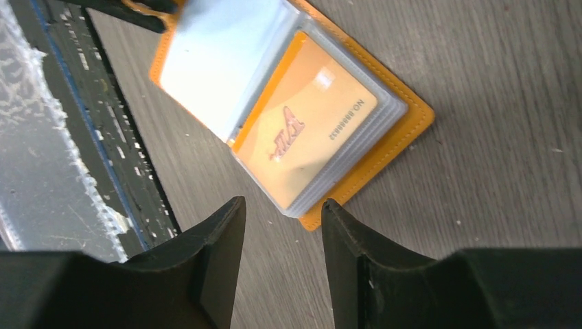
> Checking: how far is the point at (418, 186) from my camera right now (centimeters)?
15.3 centimeters
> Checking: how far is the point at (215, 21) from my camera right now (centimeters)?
16.9 centimeters
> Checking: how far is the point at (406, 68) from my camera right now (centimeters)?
13.8 centimeters
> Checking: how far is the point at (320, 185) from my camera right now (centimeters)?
16.5 centimeters
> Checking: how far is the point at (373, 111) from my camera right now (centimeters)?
13.7 centimeters
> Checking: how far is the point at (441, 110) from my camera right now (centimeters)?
13.6 centimeters
